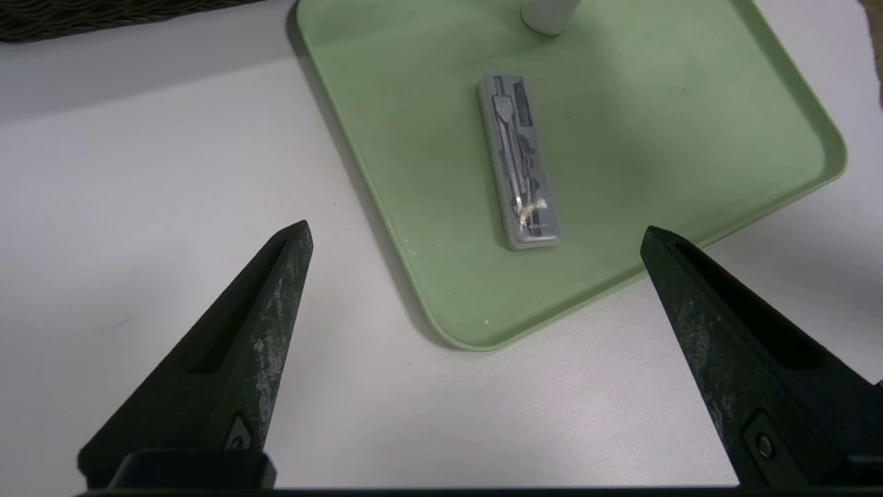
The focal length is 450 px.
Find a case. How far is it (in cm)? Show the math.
Position in the image: (519, 159)
Edges: (492, 165), (542, 155)
Size in the image = √((542 - 492)² + (165 - 155)²) = 51 px
True size ≈ 3.5 cm
Distance from the camera = focal length · true size / size in the image = 450 · 3.5 / 51 = 30.9 cm
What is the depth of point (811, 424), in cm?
6.6
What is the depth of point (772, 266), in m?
0.33
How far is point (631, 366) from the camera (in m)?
0.28
